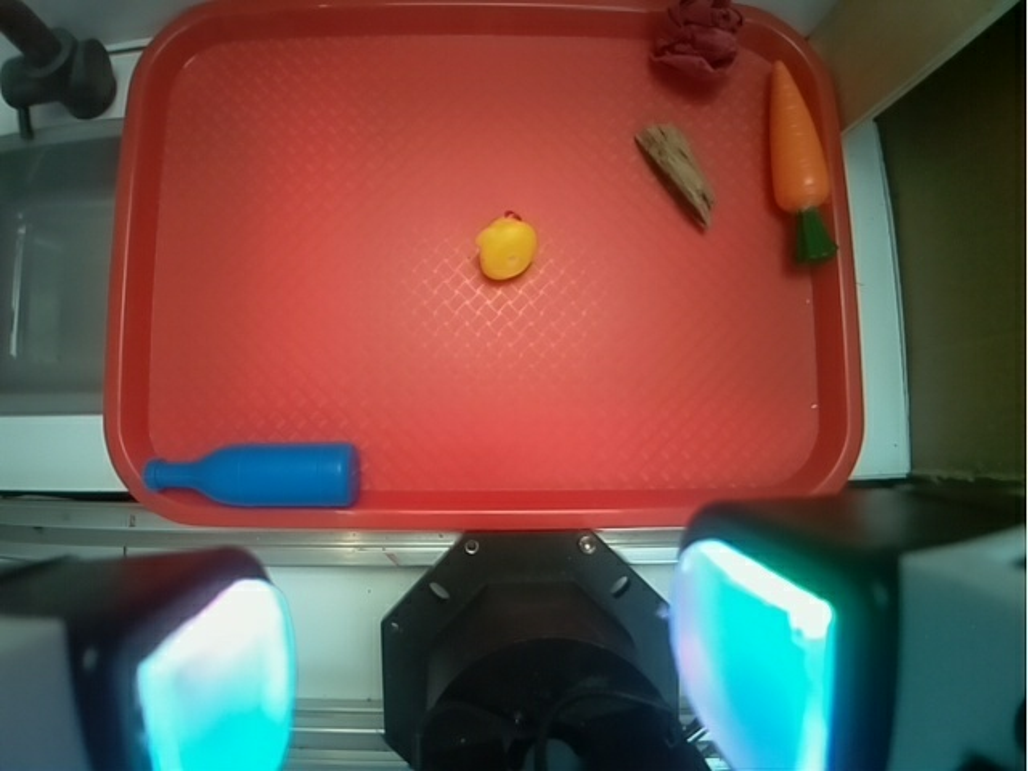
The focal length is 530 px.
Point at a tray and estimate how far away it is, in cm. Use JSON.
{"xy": [322, 243], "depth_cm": 29.2}
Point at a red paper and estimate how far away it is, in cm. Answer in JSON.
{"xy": [696, 36], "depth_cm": 27.2}
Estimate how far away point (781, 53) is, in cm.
29.9
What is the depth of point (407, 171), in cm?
29.6
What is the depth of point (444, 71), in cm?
30.1
